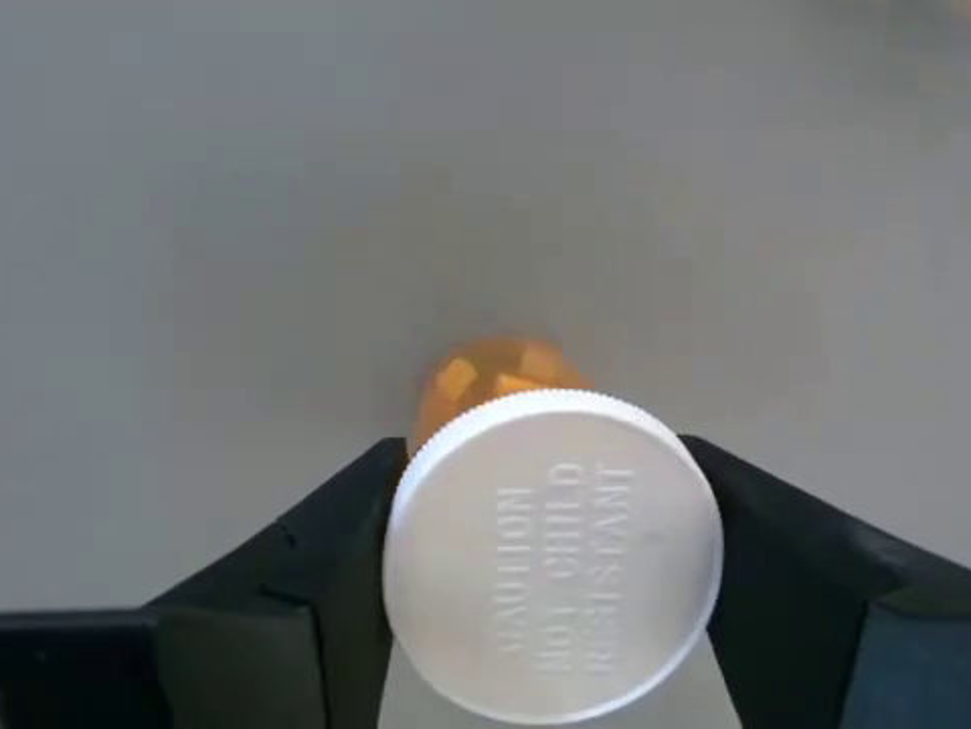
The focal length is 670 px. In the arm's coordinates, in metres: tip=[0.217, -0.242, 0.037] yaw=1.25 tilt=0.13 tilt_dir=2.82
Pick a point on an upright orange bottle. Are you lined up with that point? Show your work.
Upright orange bottle: pixel (553, 551)
Spot straight below the gripper: (558, 477)
Gap right in the picture ≈ -0.003 m
Gap up in the picture ≈ 0.003 m
Picture right, in the arm's axes = (cos(yaw), sin(yaw)) = (cos(1.25), sin(1.25)) = (0.315, 0.949)
Picture up, in the arm's axes = (-sin(yaw), cos(yaw)) = (-0.949, 0.315)
Move = gap right × picture right + gap up × picture up = -0.003 × (0.315, 0.949) + 0.003 × (-0.949, 0.315) = (-0.004, -0.002) m
New position = tip + move = (0.217, -0.242) + (-0.004, -0.002) = (0.213, -0.244) m
Length of the move = √((-0.004)² + (-0.002)²) = 0.004 m
Lined up (within 0.02 m)? 0.004 < 0.02, so yes
